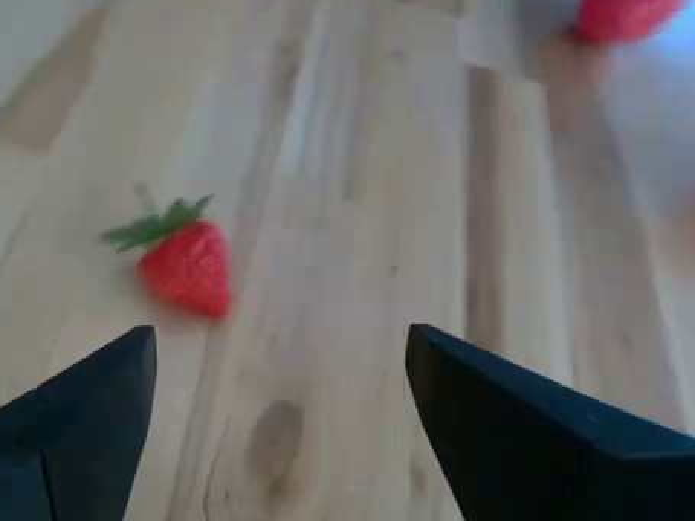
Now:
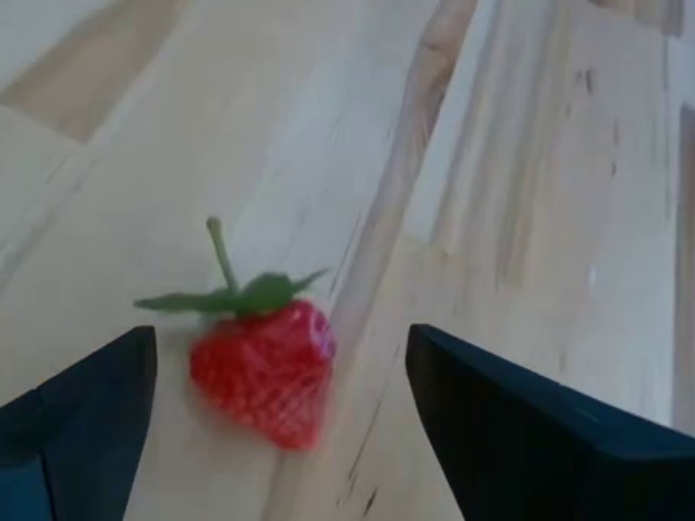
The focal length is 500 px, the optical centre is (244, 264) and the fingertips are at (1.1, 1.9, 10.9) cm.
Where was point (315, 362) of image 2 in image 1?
[215, 253]
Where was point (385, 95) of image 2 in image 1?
[253, 89]
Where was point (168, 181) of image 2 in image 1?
[106, 167]
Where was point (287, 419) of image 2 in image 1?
[203, 293]
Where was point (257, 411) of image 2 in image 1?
[183, 291]
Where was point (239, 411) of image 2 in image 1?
[172, 295]
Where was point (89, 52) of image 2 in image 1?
[38, 92]
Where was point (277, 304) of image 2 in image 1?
[187, 223]
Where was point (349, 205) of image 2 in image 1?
[236, 163]
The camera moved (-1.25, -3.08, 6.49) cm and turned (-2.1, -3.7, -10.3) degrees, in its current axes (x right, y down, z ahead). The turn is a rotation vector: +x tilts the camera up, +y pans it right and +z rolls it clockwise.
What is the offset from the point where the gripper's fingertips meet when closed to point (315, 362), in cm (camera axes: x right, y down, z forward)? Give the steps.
In image 1: (215, 253)
Lens distortion: small
Corrected for the turn = (215, 253) rotated by (2.1, 3.7, 10.3) degrees = (251, 233)
Shift in y = 233 − 362 = -129 px
Pixels from centre = 233 − 264 = -31 px
Depth = (focal length × move down − pixels from centre × move ahead) ÷ shift = (500 × (-3.08) − (-31) × 6.49) ÷ (-129) = (-1540 − (-201.19)) ÷ (-129) = -1338.81 ÷ (-129) = 10.4 cm
Right of the camera = (x − centre x) × depth ÷ focal length = (315 − 244) × 10.4 ÷ 500 = 1.5 cm
Down from the camera = (y − centre y) × depth ÷ focal length = (362 − 264) × 10.4 ÷ 500 = 2.0 cm
Offset = (right, down, depth) − fingertips = (1.5, 2.0, 10.4) − (1.1, 1.9, 10.9) = (0.4, 0.1, -0.5) cm
Would closing now pinch that exact spot? yes
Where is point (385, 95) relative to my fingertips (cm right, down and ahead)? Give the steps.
In image 1: (253, 89)
Lens distortion: small
Corrected for the turn = (253, 89) rotated by (2.1, 3.7, 10.3) degrees = (319, 75)
Shift in x = 319 − 385 = -66 px
Pixels from centre = 319 − 244 = 75 px
Depth = (focal length × move right − pixels from centre × move ahead) ÷ shift = (500 × (-1.25) − 75 × 6.49) ÷ (-66) = (-625 − 486.75) ÷ (-66) = -1111.75 ÷ (-66) = 16.8 cm
Right of the camera = (x − centre x) × depth ÷ focal length = (385 − 244) × 16.8 ÷ 500 = 4.7 cm
Down from the camera = (y − centre y) × depth ÷ focal length = (95 − 264) × 16.8 ÷ 500 = -5.7 cm
Offset = (right, down, depth) − fingertips = (4.7, -5.7, 16.8) − (1.1, 1.9, 10.9) = (3.6, -7.6, 5.9) cm
Would closing now pinch that exact spot? no
